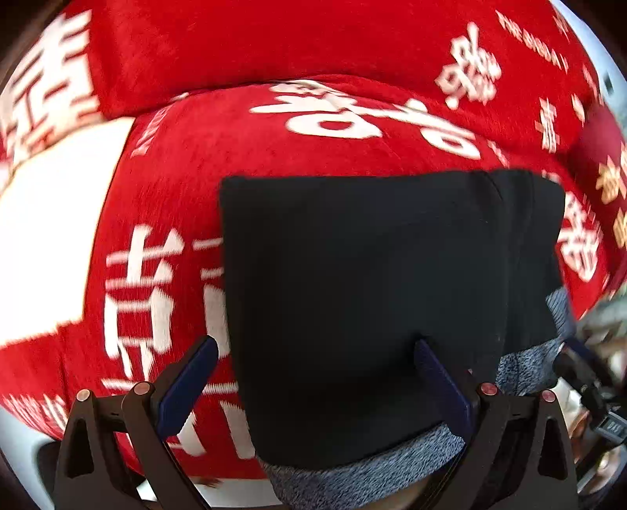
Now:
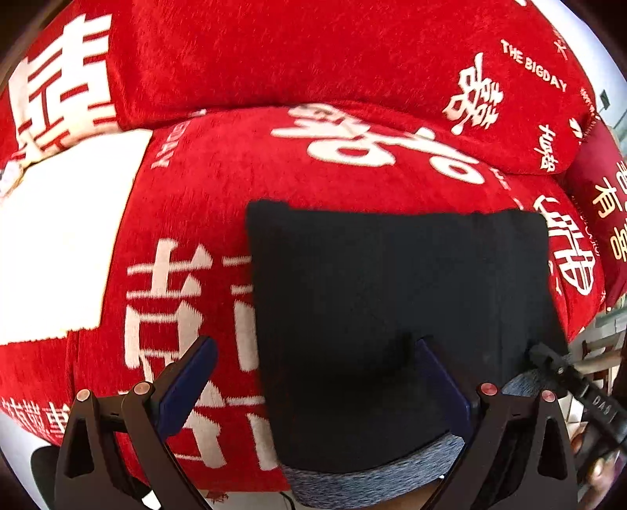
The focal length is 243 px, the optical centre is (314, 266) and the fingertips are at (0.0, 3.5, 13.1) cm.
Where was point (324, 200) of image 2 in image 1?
[301, 175]
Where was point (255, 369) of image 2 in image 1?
[226, 355]
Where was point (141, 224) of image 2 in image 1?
[119, 213]
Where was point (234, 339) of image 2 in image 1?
[204, 325]
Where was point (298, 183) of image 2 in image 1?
[275, 159]
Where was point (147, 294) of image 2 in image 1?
[123, 282]
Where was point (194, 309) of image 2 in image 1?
[166, 295]
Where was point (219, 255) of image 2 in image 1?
[191, 239]
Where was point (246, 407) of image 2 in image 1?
[219, 395]
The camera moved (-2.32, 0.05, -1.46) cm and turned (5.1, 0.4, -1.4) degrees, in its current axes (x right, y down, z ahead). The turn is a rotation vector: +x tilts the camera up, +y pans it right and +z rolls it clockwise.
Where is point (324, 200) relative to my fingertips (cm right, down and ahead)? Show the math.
In image 1: (301, 175)
Lens distortion: too large to triangulate
Depth by eye ~ 25.3 cm
Right of the camera = (x - centre x) * depth / focal length = (324 - 314) * 25.3 / 243 = 1.0 cm
Down from the camera = (y - centre y) * depth / focal length = (200 - 266) * 25.3 / 243 = -6.9 cm
Offset = (right, down, depth) - fingertips = (1.0, -6.9, 25.3) - (0.0, 3.5, 13.1) = (1.0, -10.4, 12.2) cm
If I closed now, would that point be between the fingertips? no
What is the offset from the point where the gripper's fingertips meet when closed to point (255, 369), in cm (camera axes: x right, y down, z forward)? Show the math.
In image 1: (226, 355)
Lens distortion: too large to triangulate
Depth by eye ~ 17.0 cm
Right of the camera ~ -4.5 cm
Down from the camera ~ 7.8 cm
Offset = (right, down, depth) - fingertips = (-4.5, 7.8, 17.0) - (0.0, 3.5, 13.1) = (-4.5, 4.3, 3.9) cm
If I closed now, would that point be between the fingertips? no
